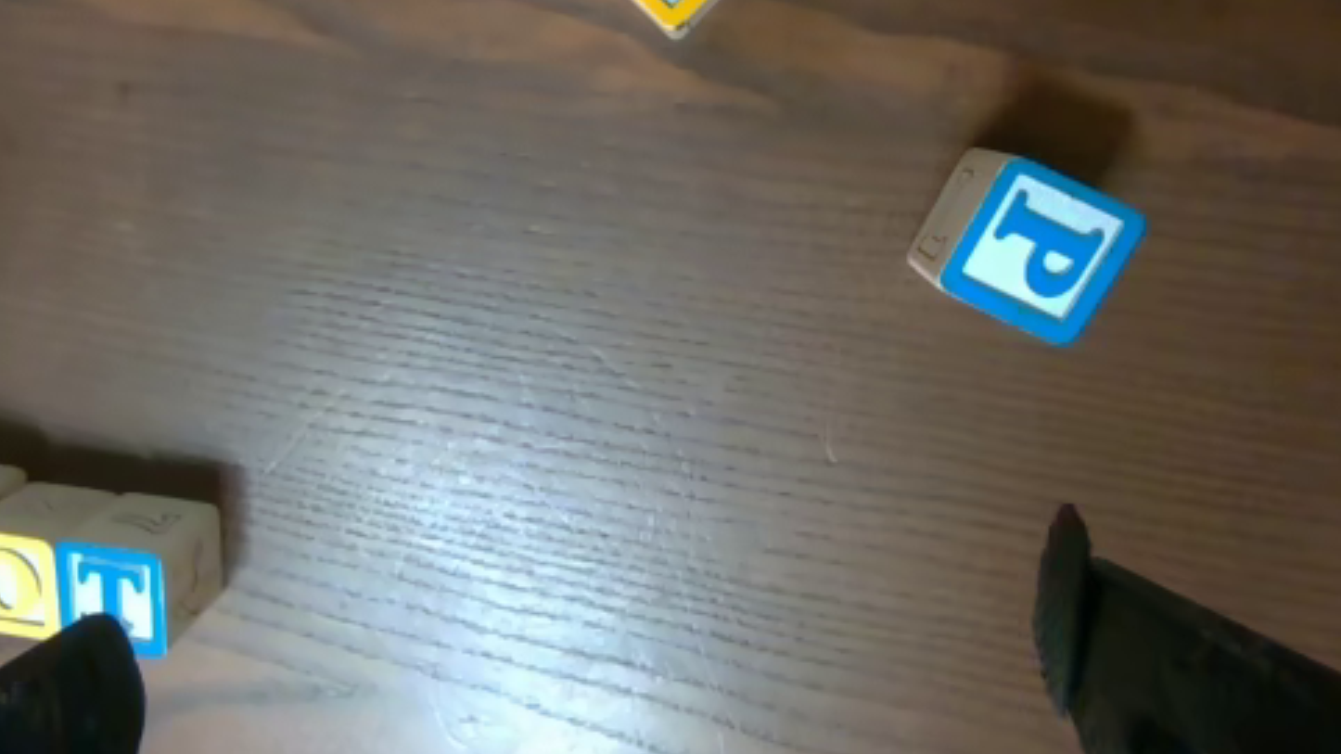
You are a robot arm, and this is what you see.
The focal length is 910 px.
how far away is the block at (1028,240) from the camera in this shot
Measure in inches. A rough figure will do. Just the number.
7
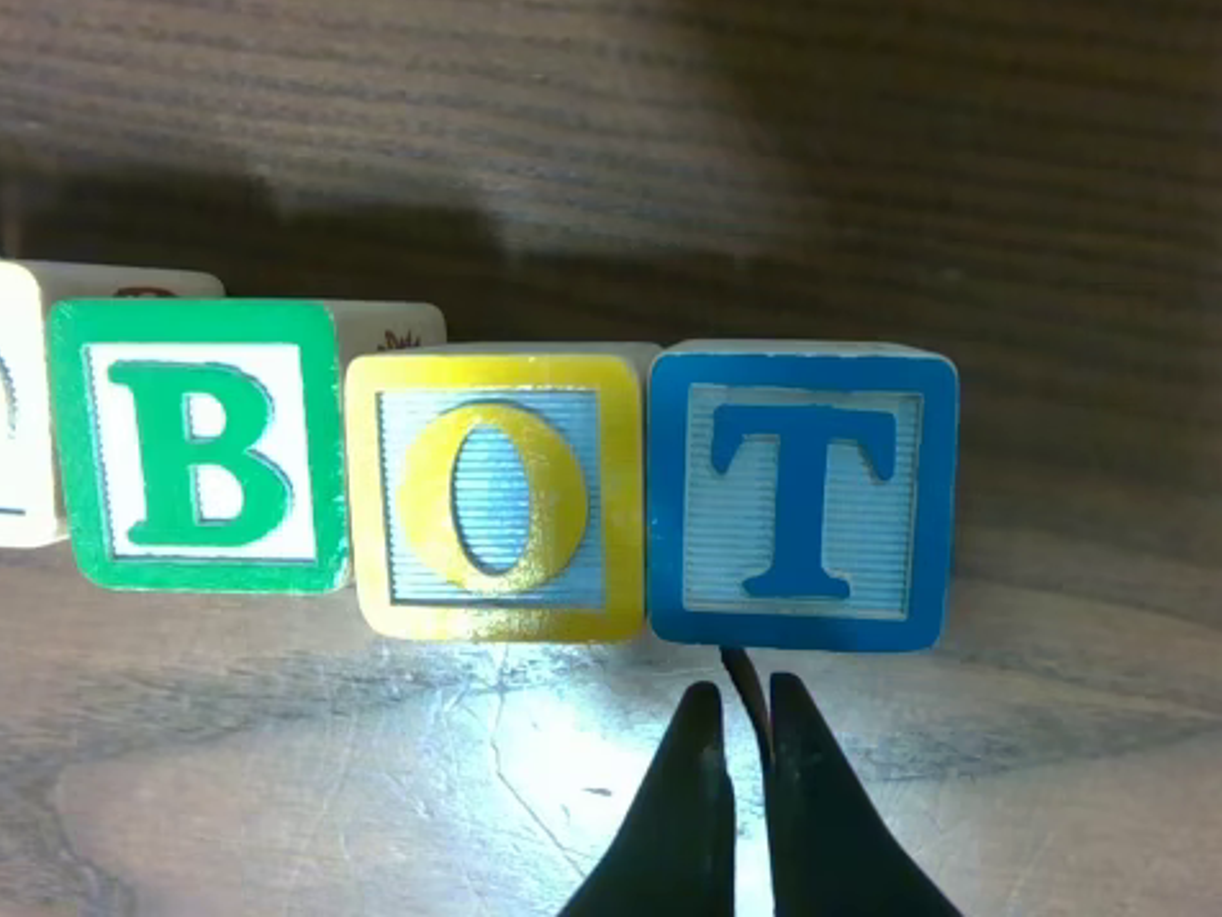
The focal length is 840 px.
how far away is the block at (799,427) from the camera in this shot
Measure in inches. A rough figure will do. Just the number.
3
